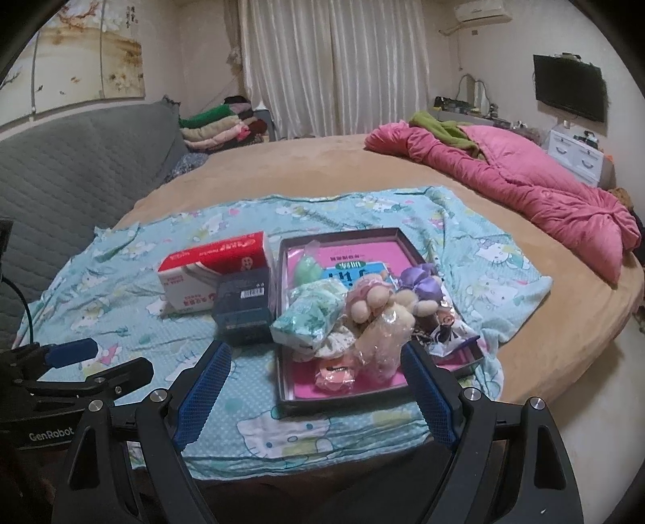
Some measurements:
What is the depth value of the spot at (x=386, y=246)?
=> 45.3 cm
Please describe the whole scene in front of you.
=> You are in a bedroom, facing a big rounded bed with a cartoon-print cloth spread over its near side. On the cloth are a couple of boxes and a shallow tray filled with small toys and plastic-wrapped items. Behind the bed are a curtain, a stack of folded textiles, a chest of drawers and a wall-mounted TV.
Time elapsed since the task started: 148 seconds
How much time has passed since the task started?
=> 148 seconds
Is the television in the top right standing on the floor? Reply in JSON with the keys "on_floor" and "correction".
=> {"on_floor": false, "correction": "The television is mounted on the wall, not standing on the floor."}
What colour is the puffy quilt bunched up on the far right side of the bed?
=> The puffy quilt is pink.
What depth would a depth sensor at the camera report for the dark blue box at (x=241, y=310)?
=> 27.7 cm
